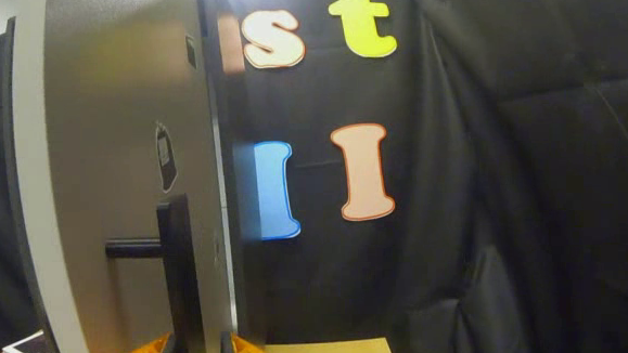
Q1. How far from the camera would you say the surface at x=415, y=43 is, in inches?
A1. 40.4 inches.

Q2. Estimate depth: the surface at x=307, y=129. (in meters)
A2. 0.976 meters.

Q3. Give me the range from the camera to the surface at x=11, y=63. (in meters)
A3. 0.080 meters.

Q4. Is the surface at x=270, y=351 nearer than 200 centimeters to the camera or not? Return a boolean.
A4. True

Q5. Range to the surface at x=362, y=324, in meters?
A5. 1.004 meters.

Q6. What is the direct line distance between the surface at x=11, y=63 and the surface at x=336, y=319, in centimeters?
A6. 108.0 centimeters.

